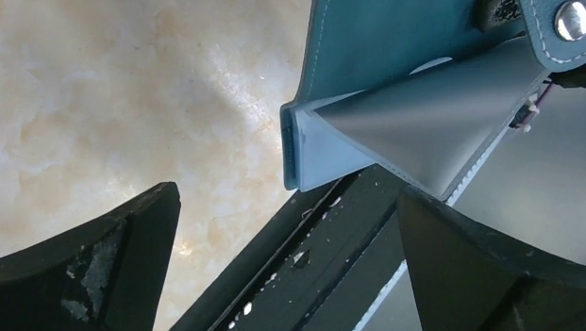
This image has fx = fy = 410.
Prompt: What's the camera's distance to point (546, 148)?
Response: I'd estimate 571 millimetres.

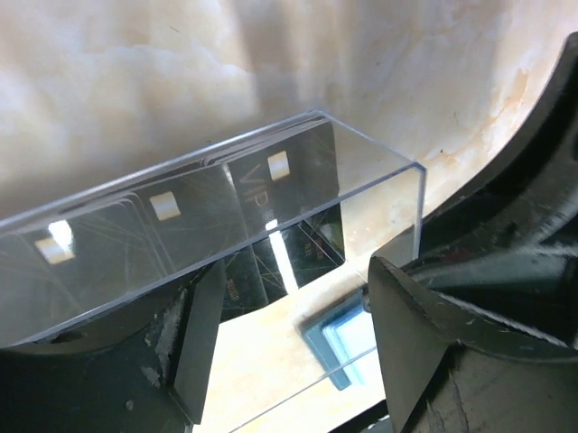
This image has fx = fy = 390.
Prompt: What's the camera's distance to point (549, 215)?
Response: I'd estimate 100 millimetres.

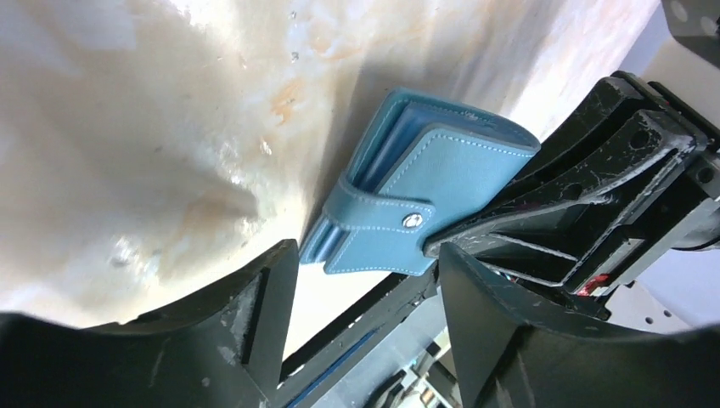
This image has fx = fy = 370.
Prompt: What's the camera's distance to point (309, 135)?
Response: I'd estimate 139 millimetres.

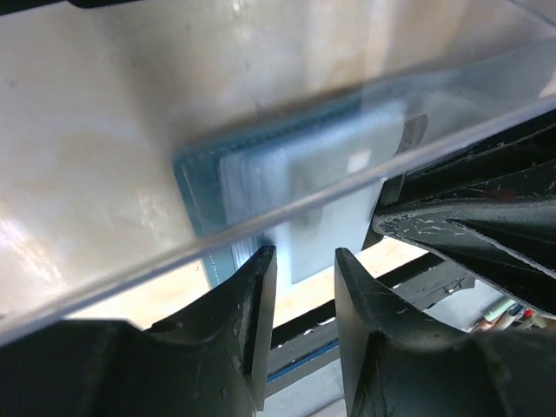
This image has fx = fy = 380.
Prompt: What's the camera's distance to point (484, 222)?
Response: I'd estimate 134 millimetres.

